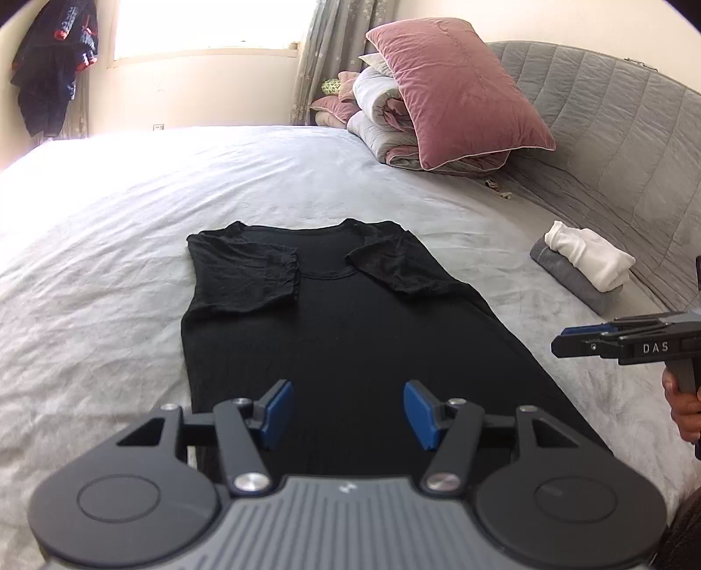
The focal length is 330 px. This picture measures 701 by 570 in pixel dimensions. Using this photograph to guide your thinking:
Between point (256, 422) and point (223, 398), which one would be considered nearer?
point (256, 422)

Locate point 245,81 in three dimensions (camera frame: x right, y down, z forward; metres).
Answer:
(-0.726, -1.612, 1.833)

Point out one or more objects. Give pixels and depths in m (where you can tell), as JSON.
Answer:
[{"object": "black T-shirt", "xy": [342, 333], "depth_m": 0.324}, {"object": "white garment", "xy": [587, 254], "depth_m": 0.460}, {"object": "pink pillow", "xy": [451, 92], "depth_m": 0.712}, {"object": "quilted grey headboard", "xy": [622, 132]}]

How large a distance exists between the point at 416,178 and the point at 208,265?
690 millimetres

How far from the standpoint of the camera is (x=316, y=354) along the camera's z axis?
0.974 ft

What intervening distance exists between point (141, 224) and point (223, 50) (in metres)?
2.137

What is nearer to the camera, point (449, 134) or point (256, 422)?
point (256, 422)

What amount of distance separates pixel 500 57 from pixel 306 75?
4.470ft

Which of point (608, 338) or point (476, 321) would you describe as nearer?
point (608, 338)

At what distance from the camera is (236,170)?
2.290 ft

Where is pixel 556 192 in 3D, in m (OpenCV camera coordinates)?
(0.672, -0.374, 0.851)

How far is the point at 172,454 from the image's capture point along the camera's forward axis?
6.4cm

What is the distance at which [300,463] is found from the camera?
0.689 ft

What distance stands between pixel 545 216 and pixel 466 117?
1.166 feet

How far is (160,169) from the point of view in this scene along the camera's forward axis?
0.664 metres

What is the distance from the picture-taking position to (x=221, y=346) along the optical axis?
0.921ft

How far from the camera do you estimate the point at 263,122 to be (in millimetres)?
2063

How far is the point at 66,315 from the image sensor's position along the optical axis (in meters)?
0.266
